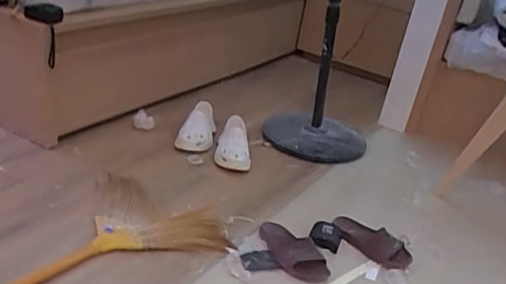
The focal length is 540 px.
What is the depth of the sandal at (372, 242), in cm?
137.0
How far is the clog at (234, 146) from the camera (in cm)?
164.5
